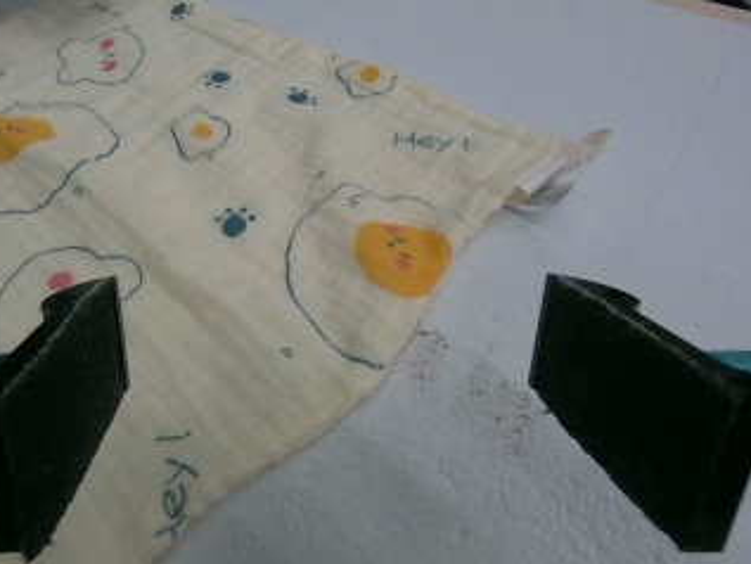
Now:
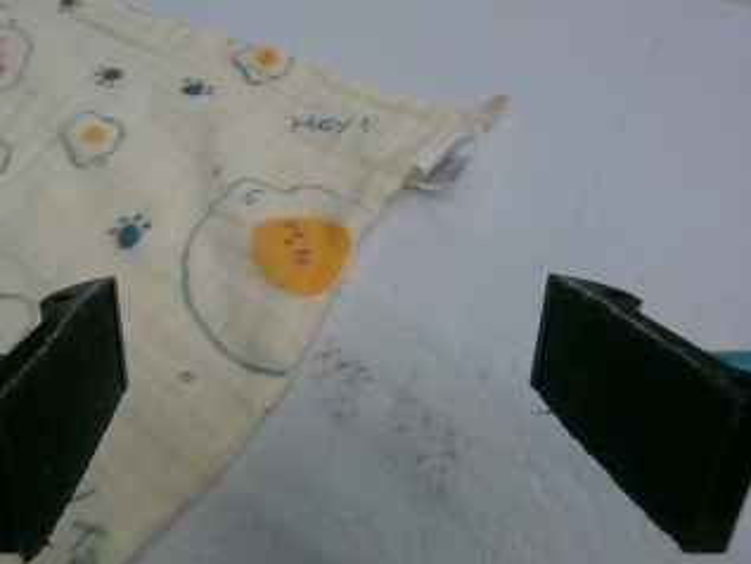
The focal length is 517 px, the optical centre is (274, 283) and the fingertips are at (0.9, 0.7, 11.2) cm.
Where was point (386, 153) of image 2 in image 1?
[488, 173]
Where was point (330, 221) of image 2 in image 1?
[431, 231]
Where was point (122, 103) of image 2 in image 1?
[229, 104]
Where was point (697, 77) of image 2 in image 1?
out of view
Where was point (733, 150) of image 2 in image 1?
out of view
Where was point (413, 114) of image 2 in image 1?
[514, 139]
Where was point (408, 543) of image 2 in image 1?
[486, 492]
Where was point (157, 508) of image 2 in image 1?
[246, 460]
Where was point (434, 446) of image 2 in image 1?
[511, 410]
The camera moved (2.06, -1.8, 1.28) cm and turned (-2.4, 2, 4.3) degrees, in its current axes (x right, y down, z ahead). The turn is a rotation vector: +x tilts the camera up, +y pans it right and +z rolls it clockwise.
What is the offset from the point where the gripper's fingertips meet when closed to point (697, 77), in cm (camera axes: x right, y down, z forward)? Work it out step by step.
In image 1: out of view, so can't triangulate
Estimated depth ≈ 22.5 cm
Right of the camera ≈ 18.6 cm
Down from the camera ≈ -9.1 cm
From the fingertips = (right, down, depth) − fingertips = (18.6, -9.1, 22.5) − (0.9, 0.7, 11.2) = (17.7, -9.8, 11.3) cm
Would the fingertips close on that exact spot? no
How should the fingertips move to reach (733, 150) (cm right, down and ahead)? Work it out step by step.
In image 1: out of view, so can't triangulate
Estimated depth ≈ 19.8 cm
Right of the camera ≈ 17.8 cm
Down from the camera ≈ -5.2 cm
From the fingertips = (right, down, depth) − fingertips = (17.8, -5.2, 19.8) − (0.9, 0.7, 11.2) = (16.9, -5.9, 8.6) cm
Would the fingertips close on that exact spot? no
